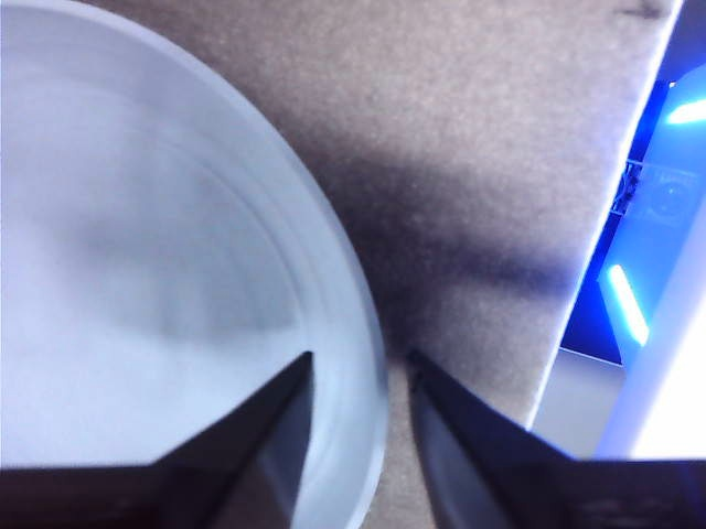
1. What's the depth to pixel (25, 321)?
approx. 0.165 metres
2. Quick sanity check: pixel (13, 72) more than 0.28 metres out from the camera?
no
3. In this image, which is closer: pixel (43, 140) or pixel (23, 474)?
pixel (23, 474)
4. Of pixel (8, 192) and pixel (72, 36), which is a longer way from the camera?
pixel (8, 192)
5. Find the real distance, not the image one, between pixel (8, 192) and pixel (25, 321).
approx. 0.042 metres
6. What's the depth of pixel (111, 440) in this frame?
approx. 0.169 metres
